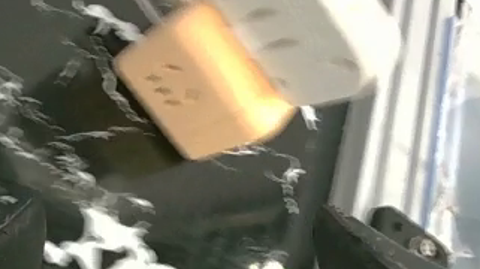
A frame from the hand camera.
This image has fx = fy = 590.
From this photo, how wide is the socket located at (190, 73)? 6 centimetres
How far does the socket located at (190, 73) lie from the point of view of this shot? 22 centimetres
